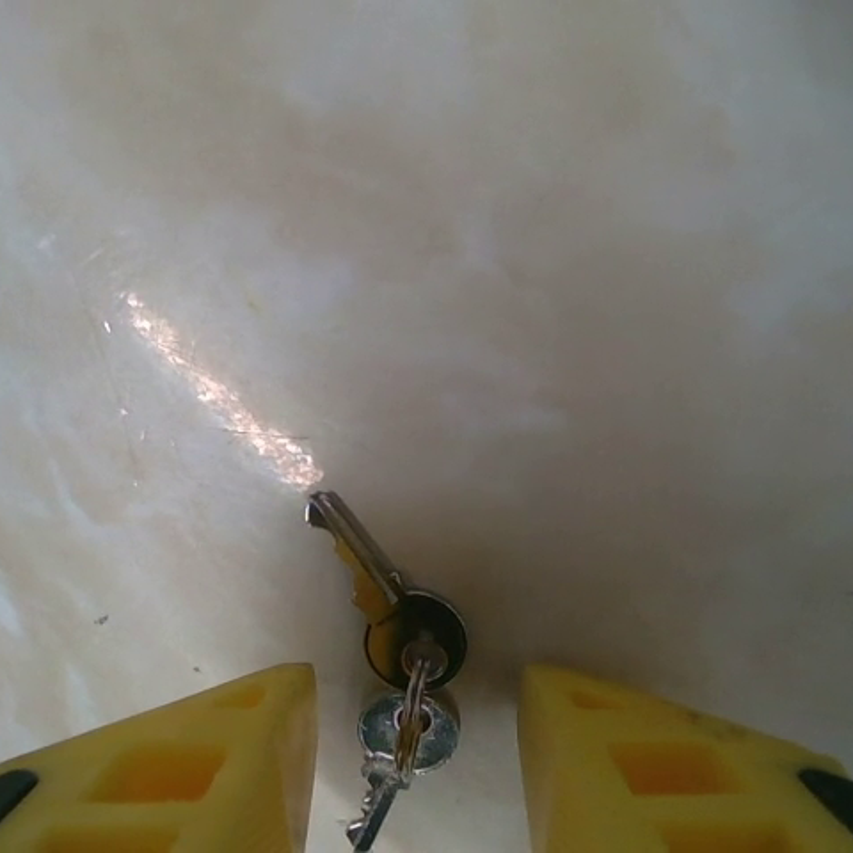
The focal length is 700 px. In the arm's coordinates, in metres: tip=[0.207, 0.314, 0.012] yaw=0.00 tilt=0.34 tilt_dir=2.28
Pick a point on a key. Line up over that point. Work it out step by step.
Key: pixel (407, 621)
Where the gripper would land: (419, 698)
Offset right in the image ≈ -0.002 m
Offset up in the image ≈ 0.010 m
Image right, in the arm's axes = (cos(yaw), sin(yaw)) = (cos(0.00), sin(0.00)) = (1.000, 0.000)
Image up, in the arm's axes = (-sin(yaw), cos(yaw)) = (0.000, 1.000)
Move = offset right * image right + offset up * image up = -0.002 * (1.000, 0.000) + 0.010 * (0.000, 1.000) = (-0.002, 0.010) m
Goal = tip + move = (0.207, 0.314) + (-0.002, 0.010) = (0.205, 0.324) m
Distance to move = sqrt((-0.002)^2 + 0.010^2) = 0.010 m
Lined up to begin with (within 0.02 m)? 0.010 < 0.02, so yes
